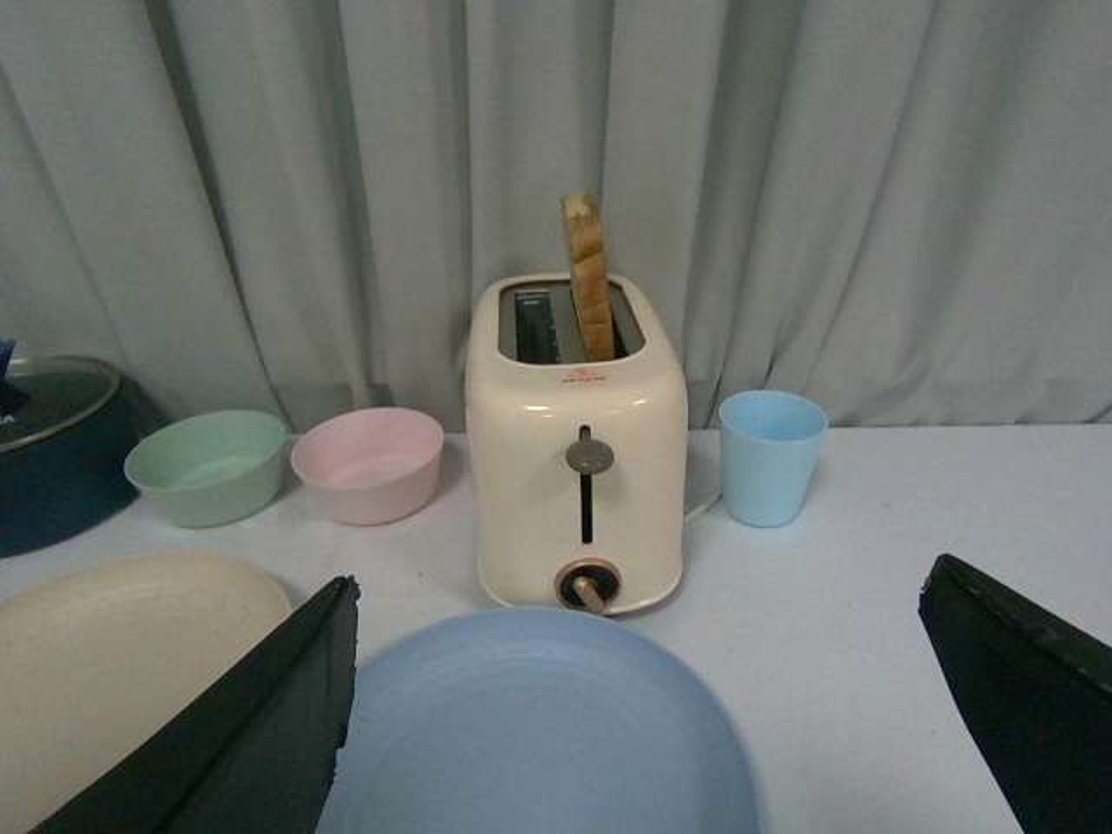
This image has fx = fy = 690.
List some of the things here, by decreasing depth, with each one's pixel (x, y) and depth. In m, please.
- pink bowl: [367, 466], 0.584 m
- green bowl: [214, 468], 0.582 m
- gray curtain: [899, 212], 0.512 m
- dark blue pot: [68, 431], 0.495 m
- blue cup: [770, 442], 0.467 m
- beige plate: [94, 662], 0.412 m
- bread slice: [582, 225], 0.406 m
- blue plate: [511, 720], 0.369 m
- cream toaster: [579, 464], 0.348 m

